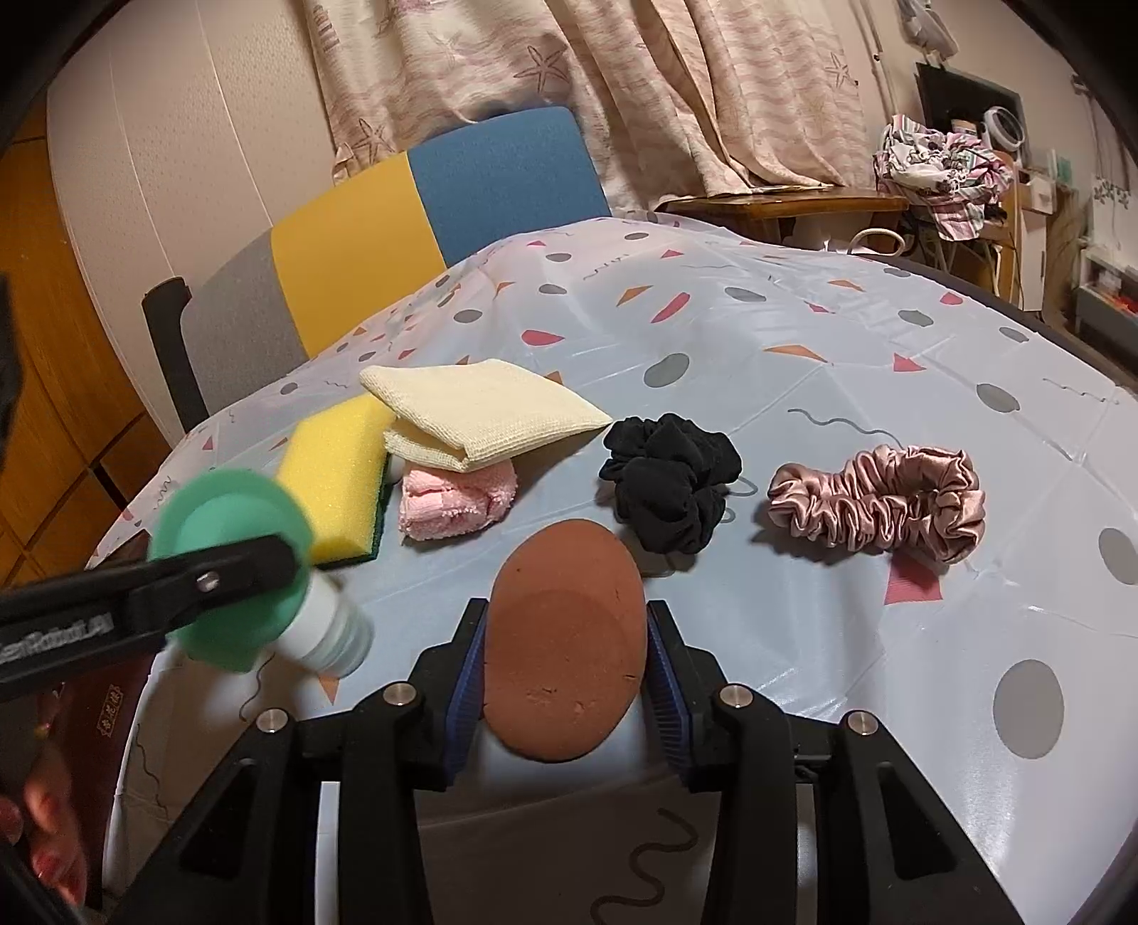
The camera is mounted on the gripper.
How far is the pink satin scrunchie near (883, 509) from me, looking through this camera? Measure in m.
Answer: 0.111m
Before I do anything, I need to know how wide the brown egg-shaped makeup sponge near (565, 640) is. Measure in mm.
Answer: 39mm
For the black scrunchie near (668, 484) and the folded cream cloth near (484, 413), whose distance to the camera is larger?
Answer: the folded cream cloth
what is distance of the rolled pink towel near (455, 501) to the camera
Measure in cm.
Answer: 17.3cm
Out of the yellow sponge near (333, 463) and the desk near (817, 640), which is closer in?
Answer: the desk
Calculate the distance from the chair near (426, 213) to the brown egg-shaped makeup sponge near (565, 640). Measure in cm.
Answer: 95.5cm
